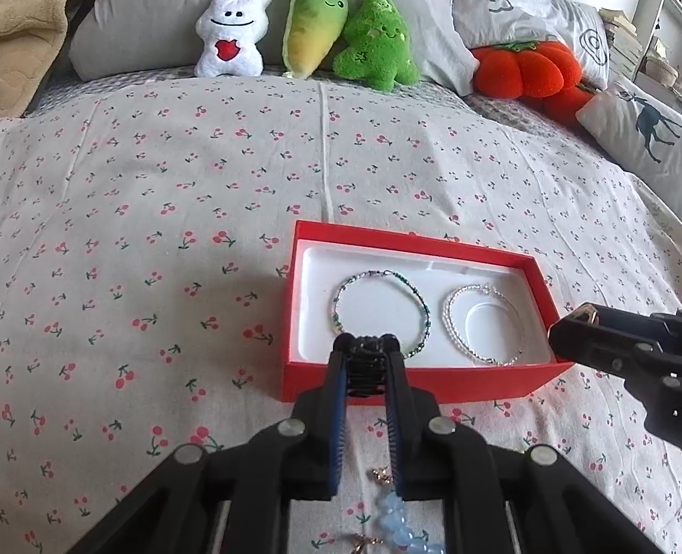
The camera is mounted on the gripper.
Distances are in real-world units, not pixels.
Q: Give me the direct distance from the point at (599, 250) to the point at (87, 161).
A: Around 640 millimeters.
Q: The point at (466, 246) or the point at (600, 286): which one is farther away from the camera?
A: The point at (600, 286).
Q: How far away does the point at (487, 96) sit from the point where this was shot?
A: Around 683 millimeters.
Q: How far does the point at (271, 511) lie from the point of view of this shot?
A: Around 51 millimeters.
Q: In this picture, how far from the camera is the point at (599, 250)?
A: Around 352 millimeters.
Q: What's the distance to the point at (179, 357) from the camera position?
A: Around 179 millimeters.
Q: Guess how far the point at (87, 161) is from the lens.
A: Around 277 millimeters.
